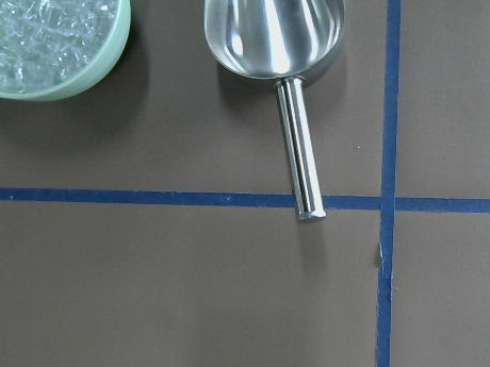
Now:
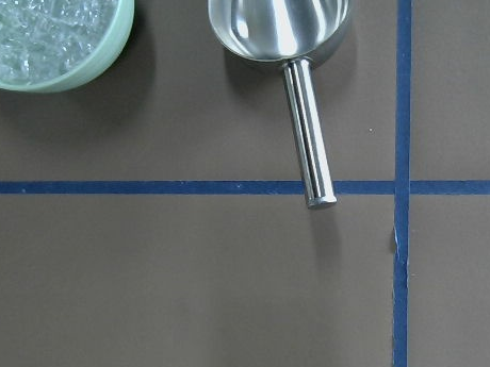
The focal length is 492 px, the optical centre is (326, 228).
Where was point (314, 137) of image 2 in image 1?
[305, 154]
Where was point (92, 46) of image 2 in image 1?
[87, 57]
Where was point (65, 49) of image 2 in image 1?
[61, 59]
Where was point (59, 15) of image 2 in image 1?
[55, 26]
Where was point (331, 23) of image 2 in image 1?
[323, 45]
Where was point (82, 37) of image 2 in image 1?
[78, 48]
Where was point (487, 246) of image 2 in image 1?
[468, 262]
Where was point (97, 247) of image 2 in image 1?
[85, 255]
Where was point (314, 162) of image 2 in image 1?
[305, 178]
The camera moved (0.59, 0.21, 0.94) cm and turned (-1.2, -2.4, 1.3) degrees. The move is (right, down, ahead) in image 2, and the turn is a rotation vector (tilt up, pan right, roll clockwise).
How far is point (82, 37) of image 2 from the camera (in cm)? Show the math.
Match in image 1: (78, 48)
Lens distortion: small
With the camera's turn undone = (78, 48) rotated by (1.2, 2.4, -1.3) degrees = (97, 45)
Parallax in x = 97 - 82 = 15 px
Pixels from centre = 97 - 326 = -229 px
Depth = (focal length * move right - pixels from centre * move ahead) / parallax = (492 * 0.59 - (-229) * 0.94) / 15 = (290.28 - (-215.26)) / 15 = 505.54 / 15 = 33.7 cm
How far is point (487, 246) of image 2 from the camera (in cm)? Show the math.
Match in image 1: (468, 262)
Lens distortion: small
With the camera's turn undone = (468, 262) rotated by (1.2, 2.4, -1.3) degrees = (491, 249)
Parallax in x = 491 - 487 = 4 px, too small to triangulate
Depth by eye ~ 34.1 cm
